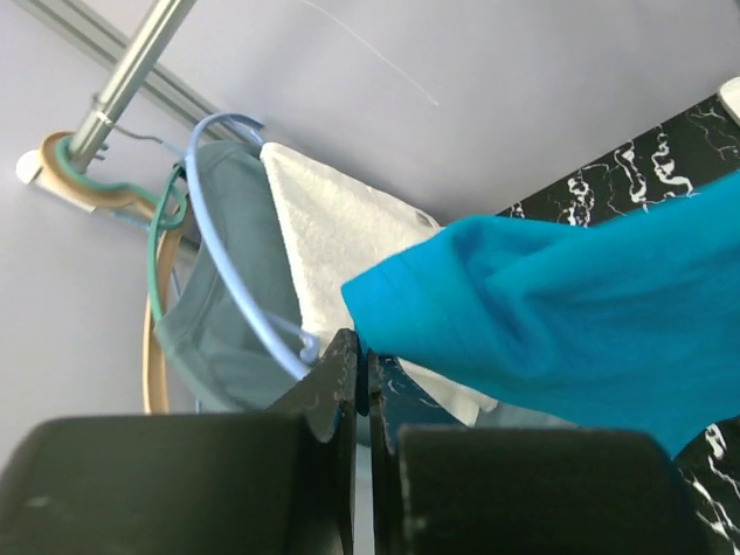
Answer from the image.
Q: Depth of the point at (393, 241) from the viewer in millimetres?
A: 620 mm
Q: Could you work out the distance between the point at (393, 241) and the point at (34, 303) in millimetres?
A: 402 mm
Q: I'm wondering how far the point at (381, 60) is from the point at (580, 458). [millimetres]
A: 578 mm
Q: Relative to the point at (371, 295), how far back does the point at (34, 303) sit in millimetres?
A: 209 mm
